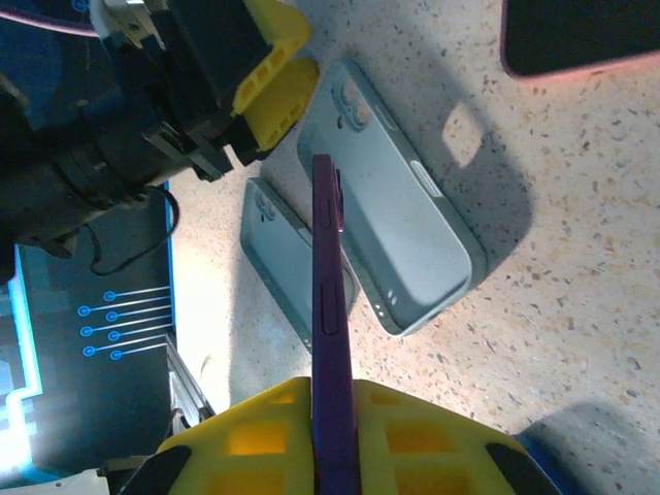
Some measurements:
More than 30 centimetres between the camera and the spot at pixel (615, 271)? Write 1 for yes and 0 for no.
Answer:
0
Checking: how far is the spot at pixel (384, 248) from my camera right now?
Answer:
about 22.6 centimetres
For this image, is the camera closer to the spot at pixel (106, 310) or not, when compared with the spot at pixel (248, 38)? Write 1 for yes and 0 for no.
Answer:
0
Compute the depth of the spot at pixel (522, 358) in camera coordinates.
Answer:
about 16.4 centimetres
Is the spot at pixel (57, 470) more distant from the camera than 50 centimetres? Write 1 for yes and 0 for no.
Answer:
1
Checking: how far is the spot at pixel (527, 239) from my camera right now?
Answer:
about 15.7 centimetres
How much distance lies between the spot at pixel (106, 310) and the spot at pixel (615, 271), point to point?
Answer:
about 72.7 centimetres
